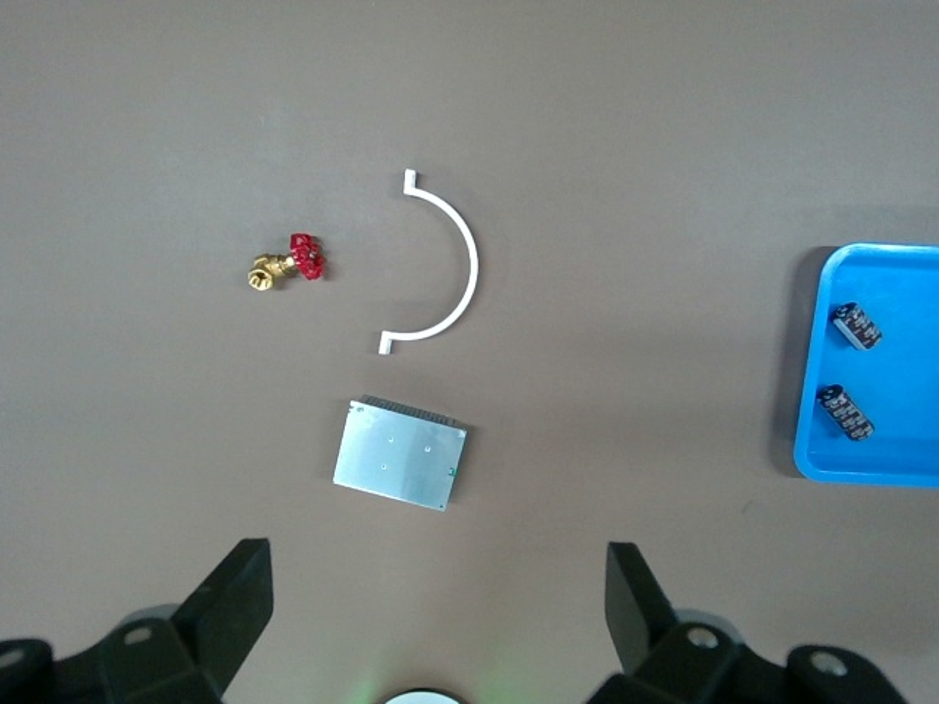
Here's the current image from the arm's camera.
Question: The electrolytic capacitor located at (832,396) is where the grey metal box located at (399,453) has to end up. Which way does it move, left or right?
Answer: Right.

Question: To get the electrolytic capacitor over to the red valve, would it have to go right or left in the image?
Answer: Left.

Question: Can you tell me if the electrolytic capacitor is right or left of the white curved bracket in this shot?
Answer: Right.

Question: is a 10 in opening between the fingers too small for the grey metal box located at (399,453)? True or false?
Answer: False.

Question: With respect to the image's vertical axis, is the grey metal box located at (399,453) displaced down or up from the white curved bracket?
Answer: Down.

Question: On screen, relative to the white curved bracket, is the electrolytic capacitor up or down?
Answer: Down.

